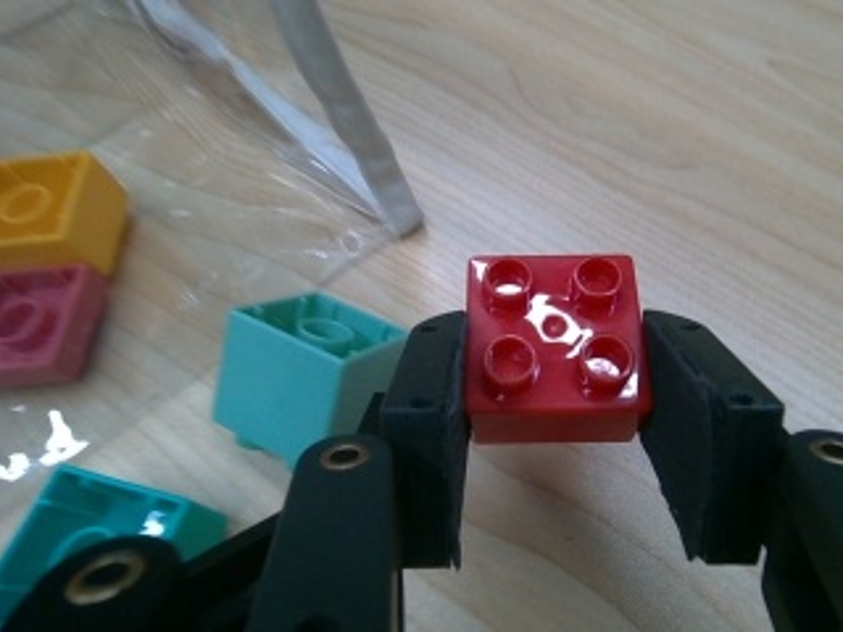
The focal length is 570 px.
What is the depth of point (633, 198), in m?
0.177
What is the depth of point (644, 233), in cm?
17.0
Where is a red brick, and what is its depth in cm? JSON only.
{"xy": [557, 346], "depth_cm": 9.6}
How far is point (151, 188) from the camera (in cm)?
18.7
